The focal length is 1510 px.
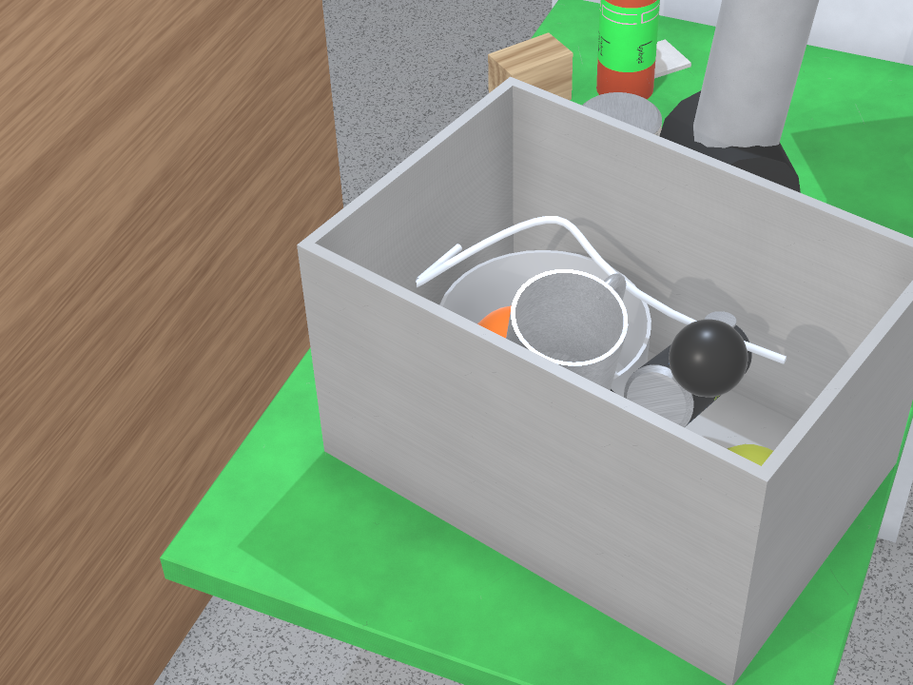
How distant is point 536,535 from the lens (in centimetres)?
110.5

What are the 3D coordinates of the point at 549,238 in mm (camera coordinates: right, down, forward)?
(80, -90, 1298)

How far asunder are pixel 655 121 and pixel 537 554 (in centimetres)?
54.5

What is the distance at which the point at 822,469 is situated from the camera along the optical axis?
1009 millimetres

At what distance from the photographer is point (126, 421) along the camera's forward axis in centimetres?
172.2

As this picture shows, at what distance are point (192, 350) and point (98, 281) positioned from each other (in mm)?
254

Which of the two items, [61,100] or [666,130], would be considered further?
[61,100]

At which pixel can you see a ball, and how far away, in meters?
[708,358], 1.018 meters

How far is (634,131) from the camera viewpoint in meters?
1.167

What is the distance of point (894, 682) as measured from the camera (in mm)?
1935

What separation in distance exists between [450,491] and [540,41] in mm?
599

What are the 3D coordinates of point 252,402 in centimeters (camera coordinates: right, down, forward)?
(-27.3, 8.1, 202.2)

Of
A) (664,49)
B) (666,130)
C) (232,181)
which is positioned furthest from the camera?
(232,181)

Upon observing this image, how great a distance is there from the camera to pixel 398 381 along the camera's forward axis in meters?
1.102

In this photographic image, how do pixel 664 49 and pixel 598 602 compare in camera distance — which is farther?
pixel 664 49

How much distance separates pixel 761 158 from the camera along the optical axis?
1.233 metres

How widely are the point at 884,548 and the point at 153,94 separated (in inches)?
46.26

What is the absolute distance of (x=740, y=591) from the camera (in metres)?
0.988
